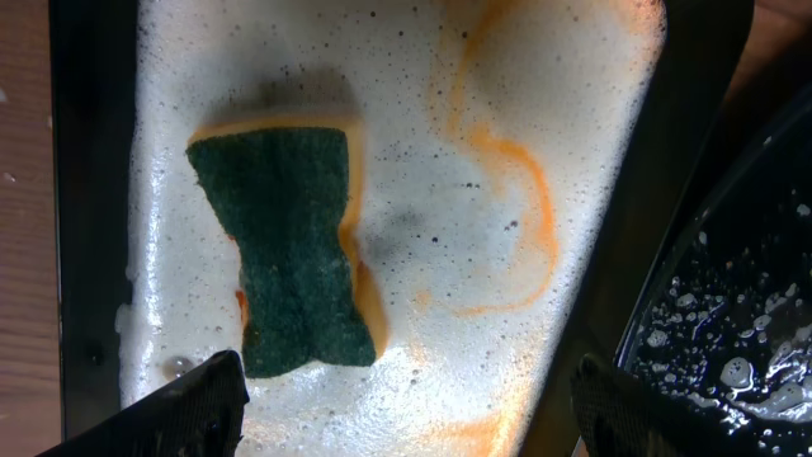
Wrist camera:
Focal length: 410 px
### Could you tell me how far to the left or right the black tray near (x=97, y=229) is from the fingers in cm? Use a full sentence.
The arm's lateral step to align the jaws with the black tray near (x=97, y=229) is 11.8 cm to the left.

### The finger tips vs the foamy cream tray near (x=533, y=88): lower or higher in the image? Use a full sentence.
In the image, the finger tips appear lower than the foamy cream tray near (x=533, y=88).

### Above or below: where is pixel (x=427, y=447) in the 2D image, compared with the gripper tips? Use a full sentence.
In the 2D image, pixel (x=427, y=447) is below the gripper tips.

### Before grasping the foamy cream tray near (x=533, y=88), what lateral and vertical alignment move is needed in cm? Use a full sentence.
Lining the jaws up with the foamy cream tray near (x=533, y=88) requires a translation of 4.8 cm to the right and 5.2 cm up.

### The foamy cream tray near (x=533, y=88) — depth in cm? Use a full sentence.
The range from the camera to the foamy cream tray near (x=533, y=88) is 15.5 cm.

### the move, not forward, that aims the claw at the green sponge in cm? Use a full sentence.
Lining the jaws up with the green sponge requires a translation of 3.8 cm to the left and 0.6 cm up.

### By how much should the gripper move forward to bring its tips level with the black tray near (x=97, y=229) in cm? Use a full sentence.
The approach depth from the fingertips to the black tray near (x=97, y=229) is about 6.8 cm.

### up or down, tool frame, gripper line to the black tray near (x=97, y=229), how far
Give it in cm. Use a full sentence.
Relative to where the jaws point in the wrist view, the black tray near (x=97, y=229) is 0.4 cm up.

